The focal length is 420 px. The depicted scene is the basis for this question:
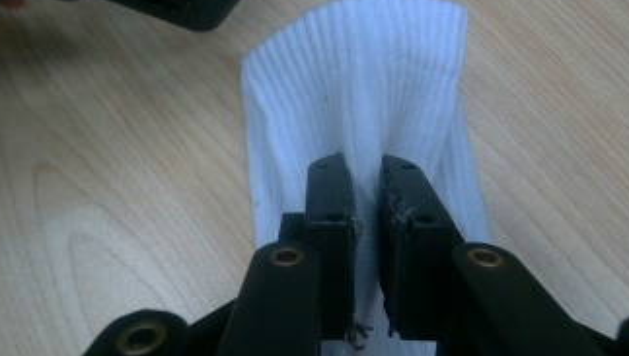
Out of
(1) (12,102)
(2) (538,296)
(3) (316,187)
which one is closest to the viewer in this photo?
(2) (538,296)

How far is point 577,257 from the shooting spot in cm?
12.8

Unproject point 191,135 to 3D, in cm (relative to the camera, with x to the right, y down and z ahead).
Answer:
(-4.1, -1.4, 14.3)

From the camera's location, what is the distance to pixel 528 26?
0.152m

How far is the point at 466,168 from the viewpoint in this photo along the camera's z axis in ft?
0.415

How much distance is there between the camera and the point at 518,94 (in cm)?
14.5

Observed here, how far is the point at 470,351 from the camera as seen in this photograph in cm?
6.6

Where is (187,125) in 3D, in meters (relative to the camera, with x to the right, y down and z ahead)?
(-0.043, -0.018, 0.144)

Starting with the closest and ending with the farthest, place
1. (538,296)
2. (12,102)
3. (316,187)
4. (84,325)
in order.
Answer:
(538,296)
(316,187)
(84,325)
(12,102)

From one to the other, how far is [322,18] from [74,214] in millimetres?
100

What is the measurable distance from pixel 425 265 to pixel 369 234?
0.059 ft

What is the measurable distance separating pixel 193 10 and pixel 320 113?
0.052 meters

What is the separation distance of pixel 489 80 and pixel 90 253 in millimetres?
144

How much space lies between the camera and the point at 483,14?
0.153 meters

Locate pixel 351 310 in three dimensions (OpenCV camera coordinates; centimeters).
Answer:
(0.7, 2.4, 7.8)

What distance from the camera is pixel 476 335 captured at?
0.060m

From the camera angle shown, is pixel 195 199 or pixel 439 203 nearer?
pixel 439 203

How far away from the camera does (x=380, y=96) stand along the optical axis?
0.101 metres

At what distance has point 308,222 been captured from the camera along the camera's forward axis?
7.5cm

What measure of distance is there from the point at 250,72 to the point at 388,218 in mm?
60

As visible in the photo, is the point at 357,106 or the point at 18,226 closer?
the point at 357,106

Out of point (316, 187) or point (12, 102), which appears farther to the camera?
point (12, 102)

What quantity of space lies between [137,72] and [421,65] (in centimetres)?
10.1
